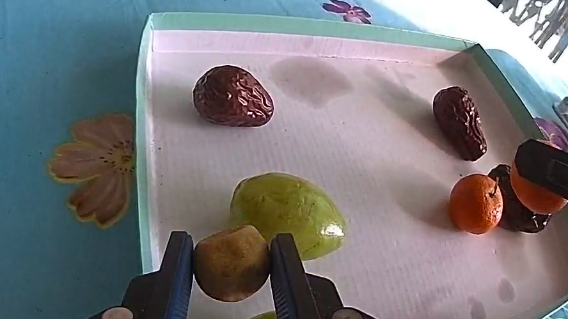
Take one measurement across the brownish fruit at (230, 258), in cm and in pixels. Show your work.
True size ≈ 2.2 cm
Endpoints: (224, 230), (241, 301)
Size in pixels = √((241 − 224)² + (301 − 230)²) = 73 px
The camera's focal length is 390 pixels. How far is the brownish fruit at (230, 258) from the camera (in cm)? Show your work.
Distance = focal length × true size / size in pixels = 390 × 2.2 / 73 = 11.8 cm
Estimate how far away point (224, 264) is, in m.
0.108
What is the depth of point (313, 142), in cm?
23.2
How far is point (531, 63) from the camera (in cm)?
36.8
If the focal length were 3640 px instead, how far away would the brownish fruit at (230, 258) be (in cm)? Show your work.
Distance = focal length × true size / size in pixels = 3640 × 2.2 / 73 = 109.7 cm
